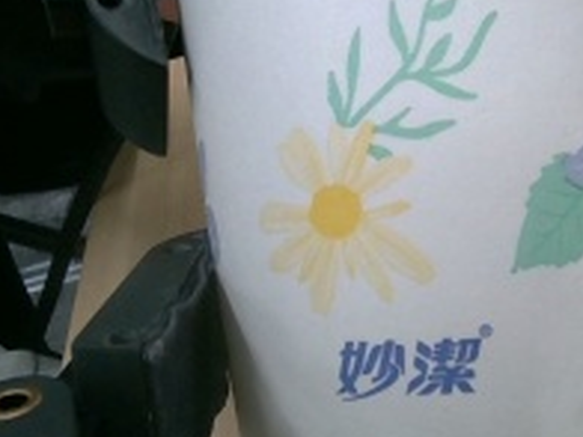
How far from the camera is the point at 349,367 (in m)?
0.07

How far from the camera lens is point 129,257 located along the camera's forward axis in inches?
13.57

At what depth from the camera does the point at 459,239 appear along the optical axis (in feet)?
0.22

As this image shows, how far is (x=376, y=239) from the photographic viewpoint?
0.07 meters

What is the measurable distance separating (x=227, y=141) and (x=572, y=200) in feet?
0.13

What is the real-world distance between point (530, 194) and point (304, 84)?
27 millimetres

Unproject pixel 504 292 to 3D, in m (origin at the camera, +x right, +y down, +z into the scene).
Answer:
(0.023, 0.008, 0.069)

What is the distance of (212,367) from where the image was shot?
8.5 cm

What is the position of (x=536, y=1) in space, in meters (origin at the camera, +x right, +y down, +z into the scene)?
(0.026, -0.023, 0.066)

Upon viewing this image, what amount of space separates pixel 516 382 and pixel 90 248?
0.32 meters

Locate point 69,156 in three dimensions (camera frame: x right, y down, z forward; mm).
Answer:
(-481, -136, 1488)

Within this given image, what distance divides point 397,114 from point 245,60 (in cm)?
1.9

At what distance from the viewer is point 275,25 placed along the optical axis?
7.1 centimetres

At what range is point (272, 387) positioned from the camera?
0.08 meters

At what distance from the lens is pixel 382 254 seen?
7.0 cm

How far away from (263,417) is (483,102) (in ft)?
0.15

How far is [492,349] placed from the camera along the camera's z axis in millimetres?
69

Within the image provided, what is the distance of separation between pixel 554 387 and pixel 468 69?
3.7 cm
